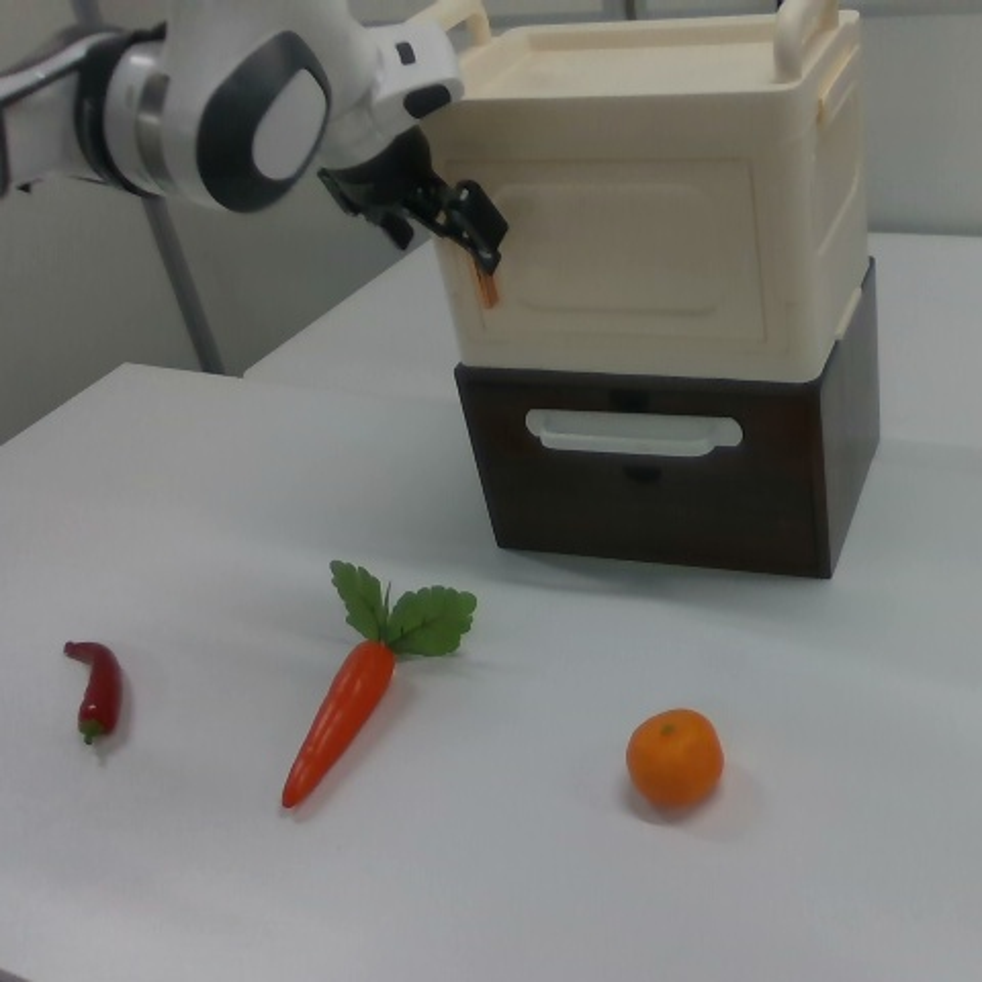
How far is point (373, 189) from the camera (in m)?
0.91
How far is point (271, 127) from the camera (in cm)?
75.0
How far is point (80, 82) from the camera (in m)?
0.76
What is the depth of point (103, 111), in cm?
75.7
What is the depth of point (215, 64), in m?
0.73
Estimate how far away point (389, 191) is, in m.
0.92
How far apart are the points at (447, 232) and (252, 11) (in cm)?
25.7
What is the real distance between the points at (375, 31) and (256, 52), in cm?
14.8
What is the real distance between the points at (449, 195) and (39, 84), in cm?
28.6
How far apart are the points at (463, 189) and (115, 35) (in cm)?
25.4
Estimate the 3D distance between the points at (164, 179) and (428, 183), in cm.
21.9
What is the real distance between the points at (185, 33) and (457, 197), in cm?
24.2
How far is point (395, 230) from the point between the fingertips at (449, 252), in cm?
4.8
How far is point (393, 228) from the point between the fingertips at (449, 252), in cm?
5.0
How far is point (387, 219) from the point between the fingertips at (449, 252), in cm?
5.6
